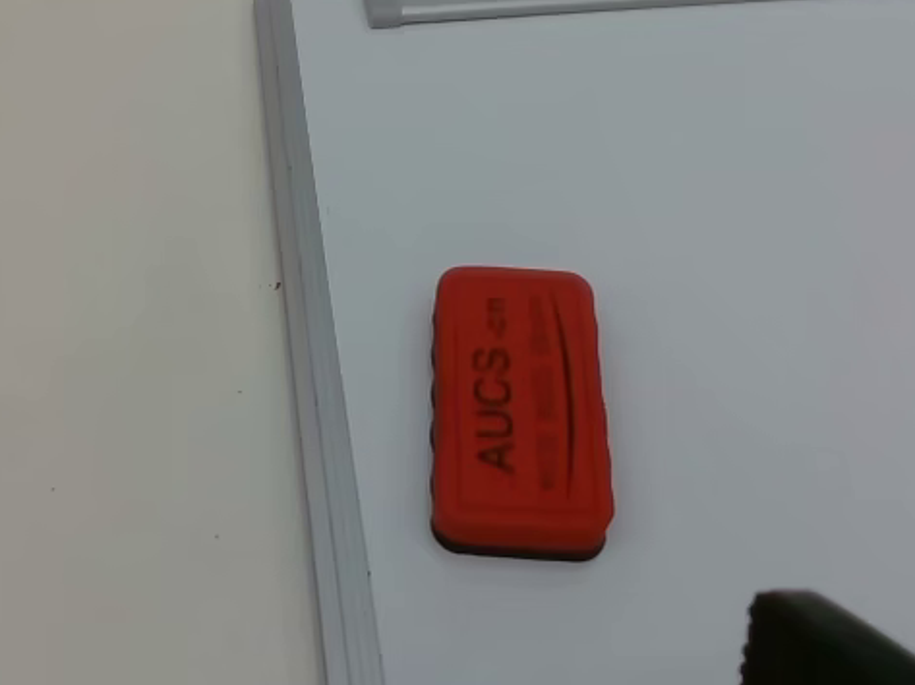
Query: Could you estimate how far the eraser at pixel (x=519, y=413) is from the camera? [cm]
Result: Somewhere near 32.0 cm.
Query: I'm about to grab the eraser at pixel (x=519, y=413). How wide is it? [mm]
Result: Around 47 mm, I'd say.
